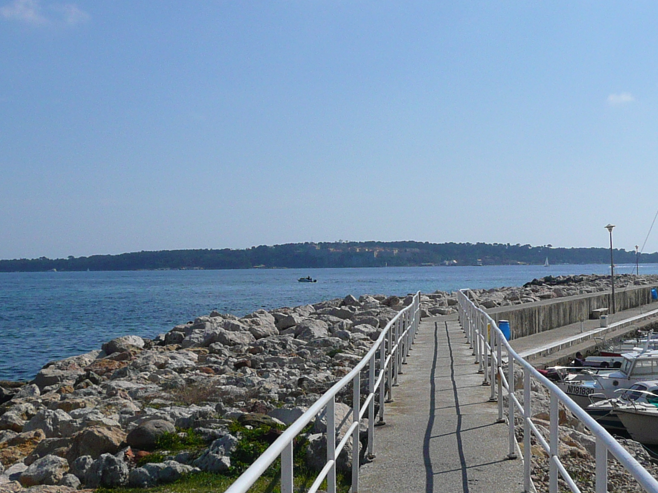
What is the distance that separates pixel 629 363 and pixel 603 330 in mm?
11635

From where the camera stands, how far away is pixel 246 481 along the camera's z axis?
10.7 ft

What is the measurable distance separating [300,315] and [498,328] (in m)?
23.2

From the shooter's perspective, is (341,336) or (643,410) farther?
(341,336)

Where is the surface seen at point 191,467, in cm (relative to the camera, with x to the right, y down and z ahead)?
(-138, 227, 925)

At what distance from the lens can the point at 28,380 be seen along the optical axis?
2970cm

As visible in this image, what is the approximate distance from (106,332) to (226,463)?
49.0 metres

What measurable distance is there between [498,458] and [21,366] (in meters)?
34.4

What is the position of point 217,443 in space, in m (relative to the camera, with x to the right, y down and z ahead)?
(-1.18, 2.13, 9.71)

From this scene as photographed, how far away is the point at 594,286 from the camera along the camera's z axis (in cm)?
5676

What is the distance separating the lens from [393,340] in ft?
52.4

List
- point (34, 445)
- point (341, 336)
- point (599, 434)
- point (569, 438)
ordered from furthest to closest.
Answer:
1. point (341, 336)
2. point (34, 445)
3. point (569, 438)
4. point (599, 434)

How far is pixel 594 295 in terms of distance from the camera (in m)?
40.4

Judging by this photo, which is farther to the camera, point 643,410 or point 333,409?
point 643,410

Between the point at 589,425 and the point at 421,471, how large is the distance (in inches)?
146

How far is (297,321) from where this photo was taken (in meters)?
30.6

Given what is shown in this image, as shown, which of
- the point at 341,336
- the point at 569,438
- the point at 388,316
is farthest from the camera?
the point at 388,316

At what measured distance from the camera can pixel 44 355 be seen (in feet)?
145

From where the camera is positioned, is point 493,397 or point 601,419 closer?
point 493,397

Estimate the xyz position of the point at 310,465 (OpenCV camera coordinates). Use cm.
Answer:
(-17, 214, 865)

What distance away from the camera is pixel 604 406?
648 inches

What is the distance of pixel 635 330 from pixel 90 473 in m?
30.3

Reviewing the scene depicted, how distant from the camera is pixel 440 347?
20.0m
